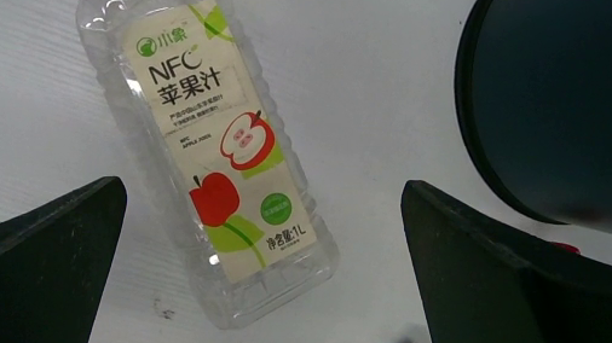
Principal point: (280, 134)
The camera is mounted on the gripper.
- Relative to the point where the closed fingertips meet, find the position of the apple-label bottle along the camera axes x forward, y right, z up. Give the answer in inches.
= (3.1, -1.2, 0.3)
